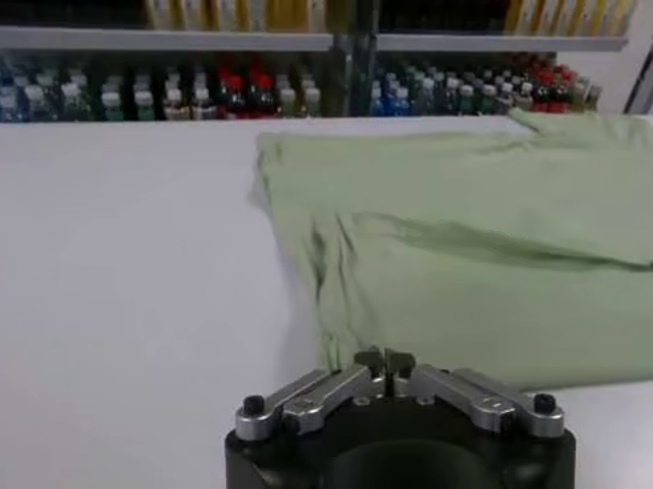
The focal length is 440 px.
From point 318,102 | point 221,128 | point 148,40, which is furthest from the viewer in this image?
point 318,102

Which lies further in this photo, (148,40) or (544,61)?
(544,61)

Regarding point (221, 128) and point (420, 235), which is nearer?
point (420, 235)

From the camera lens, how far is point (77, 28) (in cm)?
98.8

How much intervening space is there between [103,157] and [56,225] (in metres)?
0.102

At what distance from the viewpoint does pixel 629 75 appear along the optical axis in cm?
197.5

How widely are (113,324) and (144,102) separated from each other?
99.9cm

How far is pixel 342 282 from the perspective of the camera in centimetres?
29.0

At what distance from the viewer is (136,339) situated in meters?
0.254

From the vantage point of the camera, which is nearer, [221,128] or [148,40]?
[221,128]

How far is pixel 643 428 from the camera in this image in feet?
0.704

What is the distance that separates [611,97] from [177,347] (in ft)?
7.934

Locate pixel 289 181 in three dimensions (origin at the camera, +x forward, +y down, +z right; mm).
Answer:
(391, -55, -32)

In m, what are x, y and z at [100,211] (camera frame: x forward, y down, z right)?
(0.348, -0.025, -0.172)

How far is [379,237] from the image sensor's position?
33.4 cm

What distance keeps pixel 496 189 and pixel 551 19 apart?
1.161m

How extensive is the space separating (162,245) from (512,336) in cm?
24.4

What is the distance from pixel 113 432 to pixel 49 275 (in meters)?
0.131

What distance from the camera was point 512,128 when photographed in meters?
0.528

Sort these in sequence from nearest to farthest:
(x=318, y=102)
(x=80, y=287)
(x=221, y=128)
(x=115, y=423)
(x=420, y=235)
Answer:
(x=115, y=423)
(x=80, y=287)
(x=420, y=235)
(x=221, y=128)
(x=318, y=102)

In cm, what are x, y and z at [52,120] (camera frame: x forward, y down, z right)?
(108.7, -29.4, -64.7)

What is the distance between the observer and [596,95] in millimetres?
1423

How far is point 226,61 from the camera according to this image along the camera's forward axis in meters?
1.245
